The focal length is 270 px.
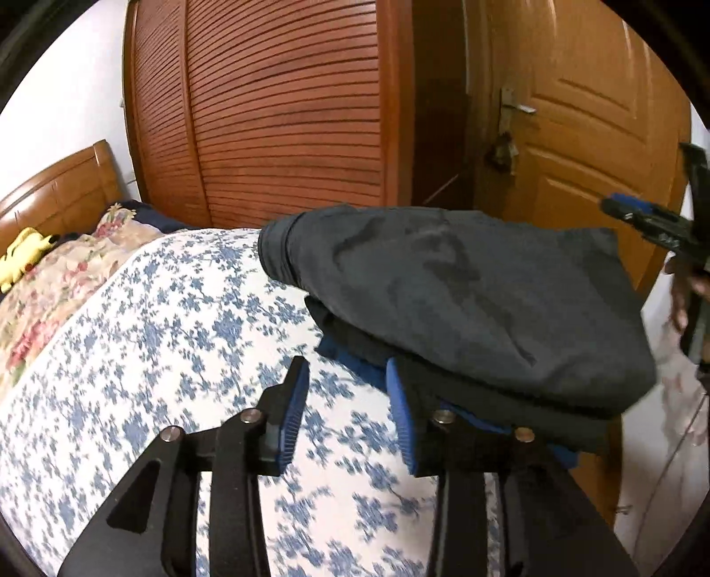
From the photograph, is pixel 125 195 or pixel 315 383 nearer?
pixel 315 383

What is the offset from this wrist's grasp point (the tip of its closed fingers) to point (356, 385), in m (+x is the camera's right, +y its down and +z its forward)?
(0.010, 0.064, 0.176)

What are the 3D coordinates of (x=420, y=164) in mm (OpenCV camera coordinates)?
(142, -263, 478)

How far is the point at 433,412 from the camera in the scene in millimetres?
82

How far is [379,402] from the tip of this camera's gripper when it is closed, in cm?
17.7

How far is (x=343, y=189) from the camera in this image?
19.93 inches

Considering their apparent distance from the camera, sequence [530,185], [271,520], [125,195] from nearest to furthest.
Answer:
[271,520] < [530,185] < [125,195]

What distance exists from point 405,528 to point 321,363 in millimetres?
221

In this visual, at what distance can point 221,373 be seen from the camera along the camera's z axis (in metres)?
0.343

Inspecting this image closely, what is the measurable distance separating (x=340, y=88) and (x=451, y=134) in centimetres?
35.2

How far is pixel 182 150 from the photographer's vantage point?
0.694m

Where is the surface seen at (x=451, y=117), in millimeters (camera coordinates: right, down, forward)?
(270, -471, 560)

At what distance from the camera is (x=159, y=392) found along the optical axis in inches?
12.35

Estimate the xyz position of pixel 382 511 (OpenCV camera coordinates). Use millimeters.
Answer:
(32, 198, 199)

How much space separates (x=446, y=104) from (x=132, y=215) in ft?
4.268

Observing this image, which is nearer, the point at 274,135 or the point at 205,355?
the point at 205,355

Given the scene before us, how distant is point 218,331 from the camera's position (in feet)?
1.278

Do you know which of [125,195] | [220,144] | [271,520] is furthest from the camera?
[125,195]

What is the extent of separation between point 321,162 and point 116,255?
2.299 feet

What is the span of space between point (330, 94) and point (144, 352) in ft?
1.806

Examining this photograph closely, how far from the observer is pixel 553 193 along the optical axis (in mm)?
679

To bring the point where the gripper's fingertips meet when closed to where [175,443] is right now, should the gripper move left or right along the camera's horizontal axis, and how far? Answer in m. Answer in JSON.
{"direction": "left", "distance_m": 0.052}

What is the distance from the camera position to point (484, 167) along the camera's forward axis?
779 mm

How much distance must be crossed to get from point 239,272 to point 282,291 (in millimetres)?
102

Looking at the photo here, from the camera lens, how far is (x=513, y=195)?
780mm

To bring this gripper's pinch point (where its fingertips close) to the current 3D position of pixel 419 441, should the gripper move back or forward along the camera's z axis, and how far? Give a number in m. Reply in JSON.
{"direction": "back", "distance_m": 0.060}

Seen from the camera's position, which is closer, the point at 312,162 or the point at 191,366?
the point at 191,366
